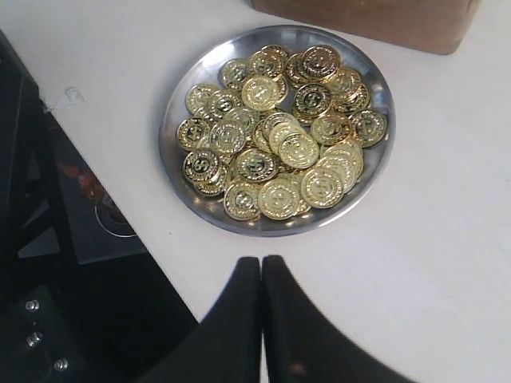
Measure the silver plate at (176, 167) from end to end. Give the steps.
Actual span ≈ 20.3 cm
Endpoints: (215, 224), (339, 37)
Apparent span = √((339 − 215)² + (224 − 37)²) = 224 px
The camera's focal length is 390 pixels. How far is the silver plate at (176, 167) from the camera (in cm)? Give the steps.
Distance = focal length × actual span / apparent span = 390 × 20.3 / 224 = 35.3 cm
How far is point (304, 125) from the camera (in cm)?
34.8
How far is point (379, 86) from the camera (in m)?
0.342
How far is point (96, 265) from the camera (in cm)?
56.4
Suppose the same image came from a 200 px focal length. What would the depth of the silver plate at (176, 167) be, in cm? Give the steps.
Distance = focal length × actual span / apparent span = 200 × 20.3 / 224 = 18.1 cm
